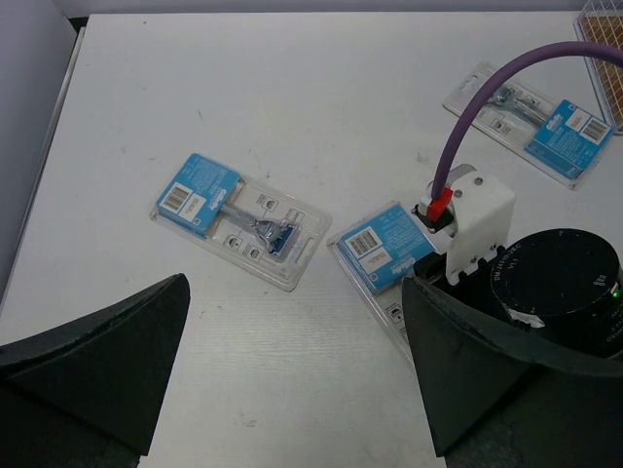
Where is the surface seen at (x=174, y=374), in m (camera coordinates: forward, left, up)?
(0.389, 0.138, -0.139)

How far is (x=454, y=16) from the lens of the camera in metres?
0.560

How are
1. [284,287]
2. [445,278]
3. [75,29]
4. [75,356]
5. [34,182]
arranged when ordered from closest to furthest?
1. [75,356]
2. [445,278]
3. [284,287]
4. [34,182]
5. [75,29]

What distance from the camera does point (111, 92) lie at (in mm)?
522

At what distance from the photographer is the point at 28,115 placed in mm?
515

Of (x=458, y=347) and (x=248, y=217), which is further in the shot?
(x=248, y=217)

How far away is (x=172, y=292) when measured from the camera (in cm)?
13.1

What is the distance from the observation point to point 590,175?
0.462 metres

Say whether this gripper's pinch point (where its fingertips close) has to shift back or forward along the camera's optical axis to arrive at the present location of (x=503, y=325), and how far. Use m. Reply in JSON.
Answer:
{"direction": "back", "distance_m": 0.054}

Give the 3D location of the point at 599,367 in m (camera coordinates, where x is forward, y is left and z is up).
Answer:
(0.065, -0.050, -0.022)

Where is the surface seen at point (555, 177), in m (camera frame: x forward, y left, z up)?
(0.460, -0.298, 0.073)

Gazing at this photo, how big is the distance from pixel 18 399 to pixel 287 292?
1.170ft

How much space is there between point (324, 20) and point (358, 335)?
0.453 m

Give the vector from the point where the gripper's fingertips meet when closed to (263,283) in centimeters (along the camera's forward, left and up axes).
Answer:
(27.2, 4.6, -3.2)

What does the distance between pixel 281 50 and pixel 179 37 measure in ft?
0.504

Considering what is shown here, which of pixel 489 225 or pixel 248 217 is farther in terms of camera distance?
pixel 248 217

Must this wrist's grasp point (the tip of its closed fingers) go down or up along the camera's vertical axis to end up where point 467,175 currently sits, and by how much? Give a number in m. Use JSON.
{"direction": "up", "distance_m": 0.060}

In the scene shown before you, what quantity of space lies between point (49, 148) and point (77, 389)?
1.747ft

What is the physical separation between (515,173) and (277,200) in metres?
0.292

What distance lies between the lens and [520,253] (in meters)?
0.198

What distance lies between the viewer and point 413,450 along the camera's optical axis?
0.361 metres

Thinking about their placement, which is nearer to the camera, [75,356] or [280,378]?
[75,356]

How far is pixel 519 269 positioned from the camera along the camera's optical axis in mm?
193

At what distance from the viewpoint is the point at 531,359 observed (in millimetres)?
71

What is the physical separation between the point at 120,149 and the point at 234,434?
0.368 meters

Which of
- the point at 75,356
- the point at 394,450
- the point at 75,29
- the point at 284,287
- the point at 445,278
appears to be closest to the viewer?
the point at 75,356

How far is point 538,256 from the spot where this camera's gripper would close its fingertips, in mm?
127
